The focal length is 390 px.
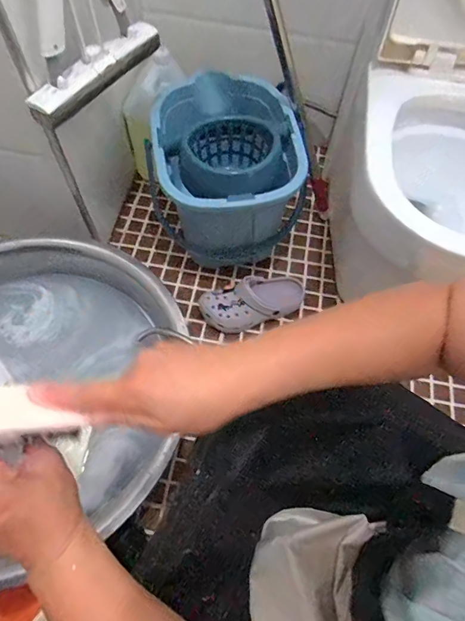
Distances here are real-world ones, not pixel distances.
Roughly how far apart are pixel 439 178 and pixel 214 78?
0.527 metres

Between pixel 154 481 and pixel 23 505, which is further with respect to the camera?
pixel 154 481

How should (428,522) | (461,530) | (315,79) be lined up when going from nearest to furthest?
(461,530) < (428,522) < (315,79)

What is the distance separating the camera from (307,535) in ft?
1.236

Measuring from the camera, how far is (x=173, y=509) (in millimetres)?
730

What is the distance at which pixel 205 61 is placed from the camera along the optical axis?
3.542 ft

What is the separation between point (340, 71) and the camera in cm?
94.8

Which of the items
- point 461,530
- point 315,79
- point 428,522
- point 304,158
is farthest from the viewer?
point 315,79

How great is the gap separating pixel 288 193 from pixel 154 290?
0.319 metres

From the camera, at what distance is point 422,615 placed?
0.830ft

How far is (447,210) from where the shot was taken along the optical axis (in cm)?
83.0

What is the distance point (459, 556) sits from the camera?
253 millimetres

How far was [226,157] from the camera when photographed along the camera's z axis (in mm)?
840

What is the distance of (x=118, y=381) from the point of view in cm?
28.7

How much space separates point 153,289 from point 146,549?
18.59 inches

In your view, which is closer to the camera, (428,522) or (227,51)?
(428,522)

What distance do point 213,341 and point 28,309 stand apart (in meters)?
0.402

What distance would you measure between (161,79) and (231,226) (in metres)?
0.390

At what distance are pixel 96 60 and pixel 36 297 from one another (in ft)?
1.553

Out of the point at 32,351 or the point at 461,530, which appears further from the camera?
the point at 32,351

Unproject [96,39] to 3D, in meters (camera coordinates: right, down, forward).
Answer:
(-0.216, -0.432, 0.625)

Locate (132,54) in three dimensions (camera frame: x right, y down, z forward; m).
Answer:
(-0.171, -0.436, 0.667)

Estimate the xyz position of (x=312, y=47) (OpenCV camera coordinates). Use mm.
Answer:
(204, -669, 998)
